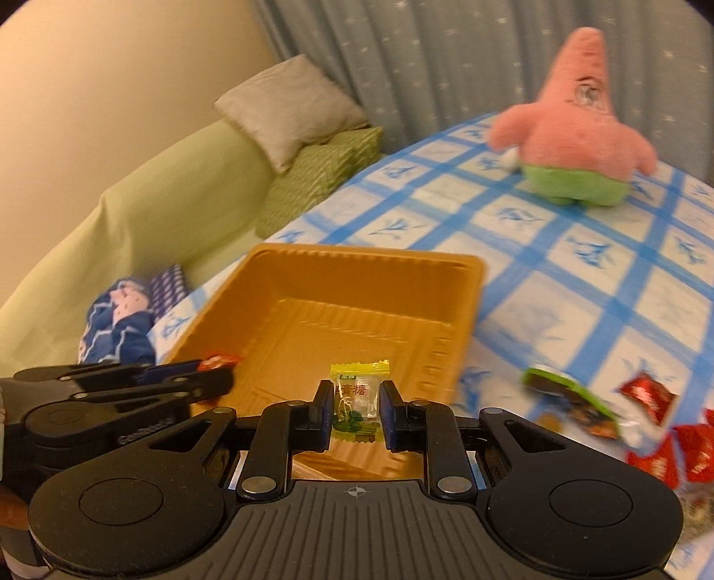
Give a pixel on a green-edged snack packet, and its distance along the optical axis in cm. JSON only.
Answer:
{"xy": [576, 402], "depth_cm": 20.3}

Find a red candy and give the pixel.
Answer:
[217, 360]

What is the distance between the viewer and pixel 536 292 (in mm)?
309

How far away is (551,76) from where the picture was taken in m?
0.299

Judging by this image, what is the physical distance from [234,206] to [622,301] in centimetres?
126.9

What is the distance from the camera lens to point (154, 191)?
39.63 inches

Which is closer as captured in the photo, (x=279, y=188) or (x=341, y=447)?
(x=341, y=447)

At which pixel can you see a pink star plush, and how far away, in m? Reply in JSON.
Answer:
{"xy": [576, 134], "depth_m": 0.283}

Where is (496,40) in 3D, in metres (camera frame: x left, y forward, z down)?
(-0.325, 0.534, -0.624)

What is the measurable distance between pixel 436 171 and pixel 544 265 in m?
0.278

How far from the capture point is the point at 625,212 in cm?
33.6

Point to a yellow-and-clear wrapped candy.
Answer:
(359, 402)

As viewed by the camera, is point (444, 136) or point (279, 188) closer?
point (444, 136)

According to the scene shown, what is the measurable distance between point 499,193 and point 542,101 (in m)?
0.156

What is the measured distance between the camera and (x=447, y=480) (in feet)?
0.194

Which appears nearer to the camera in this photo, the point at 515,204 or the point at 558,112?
the point at 558,112

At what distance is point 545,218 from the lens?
0.370 metres

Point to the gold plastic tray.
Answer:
(464, 286)

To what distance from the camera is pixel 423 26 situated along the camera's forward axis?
651 mm

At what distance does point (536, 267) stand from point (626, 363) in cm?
14.7

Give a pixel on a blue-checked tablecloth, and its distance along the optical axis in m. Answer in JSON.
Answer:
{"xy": [558, 268], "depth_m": 0.316}

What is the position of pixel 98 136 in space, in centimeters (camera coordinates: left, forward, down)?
(107.6, 93.8, -72.3)

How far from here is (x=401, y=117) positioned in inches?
41.56
